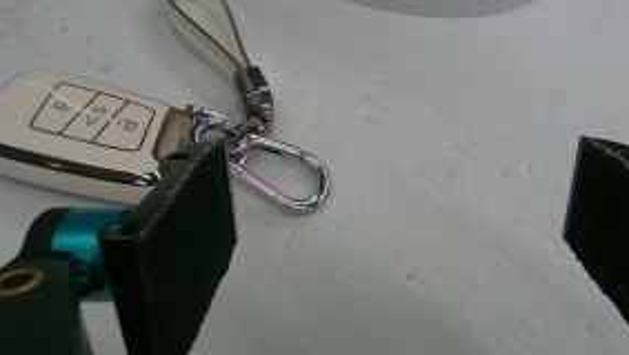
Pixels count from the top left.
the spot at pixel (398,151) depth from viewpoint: 16.8cm
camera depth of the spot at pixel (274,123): 17.4cm
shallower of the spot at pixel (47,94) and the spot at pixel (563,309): the spot at pixel (563,309)
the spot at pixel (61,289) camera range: 6.6cm
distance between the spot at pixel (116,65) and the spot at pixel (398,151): 11.1cm
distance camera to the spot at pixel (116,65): 19.0cm
